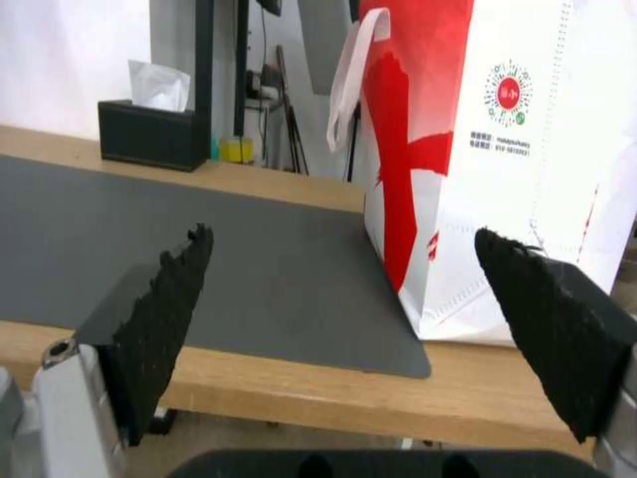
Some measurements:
depth from camera for the spot at (462,196)
Measure in centimetres. Digits only.

33

How much is the distance from the spot at (229,309) to the spot at (384,349), in centimetres? Digits only.

18

Along the viewing direction, how far away is the spot at (303,132), in centimetres? Digits only.

305

Estimate the camera's range to the spot at (288,50). Measure in centimetres. Digits only.

285

what is distance between the spot at (303,132) and the spot at (462,196)
Measure in centimetres. Digits only.

283

Distance of the spot at (384,349) from the lens, in centimetres? Digits only.

36

